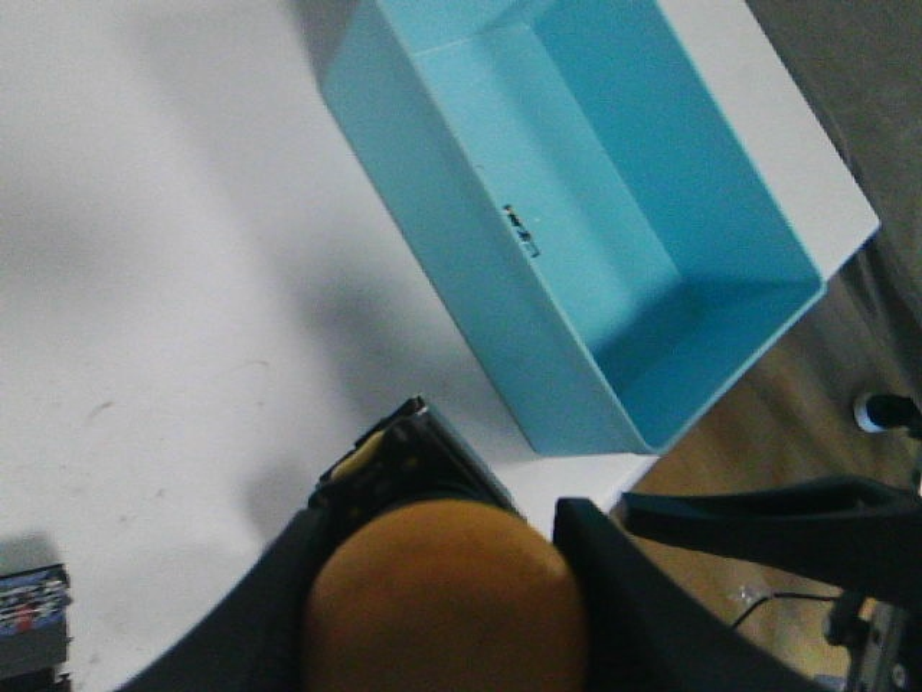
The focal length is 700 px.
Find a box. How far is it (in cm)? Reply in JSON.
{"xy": [555, 162], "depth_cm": 54.1}
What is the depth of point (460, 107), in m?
0.505
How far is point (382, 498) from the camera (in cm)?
10.6
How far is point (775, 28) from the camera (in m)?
0.838
